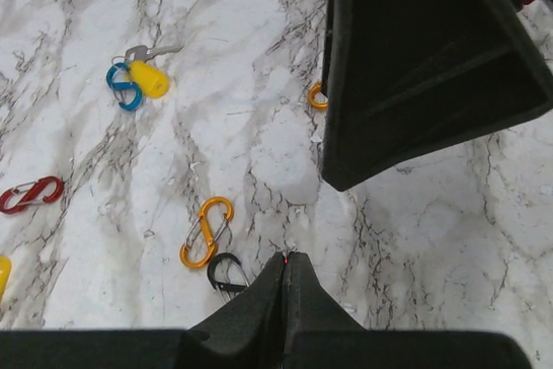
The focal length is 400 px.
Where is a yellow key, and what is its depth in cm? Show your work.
Position in the image: (152, 80)
Endpoints: (142, 89), (153, 68)
Apparent size = √((153 − 142)² + (89 − 68)²) = 24 px
Physical size ≈ 2.0 cm
Distance from the camera = focal length × physical size / apparent size = 400 × 2.0 / 24 = 33.3 cm
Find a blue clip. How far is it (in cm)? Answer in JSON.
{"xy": [120, 86], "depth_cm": 32.6}
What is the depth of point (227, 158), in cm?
28.6
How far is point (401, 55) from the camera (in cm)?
10.9
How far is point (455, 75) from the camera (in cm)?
10.7
